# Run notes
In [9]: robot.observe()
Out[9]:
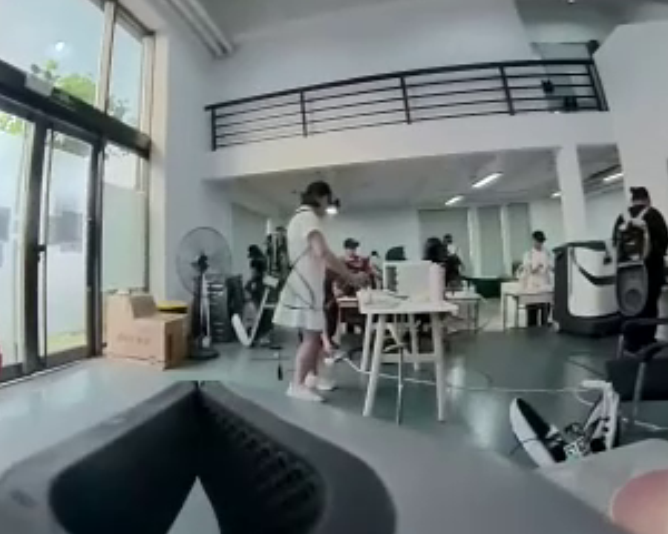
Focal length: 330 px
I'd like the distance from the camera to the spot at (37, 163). 6.5ft.
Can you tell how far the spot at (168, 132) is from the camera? I'd estimate 11.3ft.
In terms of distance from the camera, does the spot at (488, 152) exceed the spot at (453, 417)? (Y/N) Y
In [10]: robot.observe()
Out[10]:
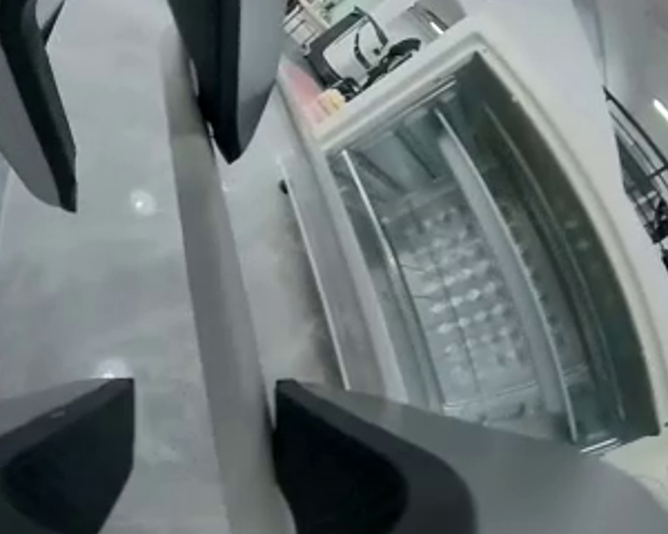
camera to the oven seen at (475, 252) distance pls About 1.6ft from the camera.
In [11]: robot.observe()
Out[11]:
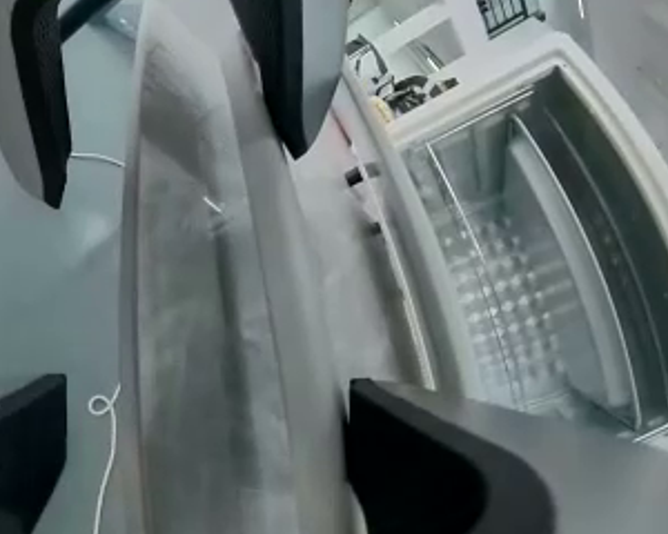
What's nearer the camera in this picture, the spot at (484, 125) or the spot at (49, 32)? The spot at (49, 32).
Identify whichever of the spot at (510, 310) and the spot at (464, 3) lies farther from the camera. The spot at (464, 3).
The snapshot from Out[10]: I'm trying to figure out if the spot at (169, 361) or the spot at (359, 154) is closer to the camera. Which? Closer: the spot at (169, 361)
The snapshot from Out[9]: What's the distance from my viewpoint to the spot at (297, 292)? Roughly 8.0ft from the viewpoint.
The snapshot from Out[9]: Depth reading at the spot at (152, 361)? Roughly 9.3ft.
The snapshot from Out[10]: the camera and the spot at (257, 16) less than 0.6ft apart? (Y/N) Y
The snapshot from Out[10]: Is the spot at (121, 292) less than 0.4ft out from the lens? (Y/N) N
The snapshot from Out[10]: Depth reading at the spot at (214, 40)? 0.3ft from the camera.
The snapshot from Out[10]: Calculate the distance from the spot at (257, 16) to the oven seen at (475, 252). ~1.5ft
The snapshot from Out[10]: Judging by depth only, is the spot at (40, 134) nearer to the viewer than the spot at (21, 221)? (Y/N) Y
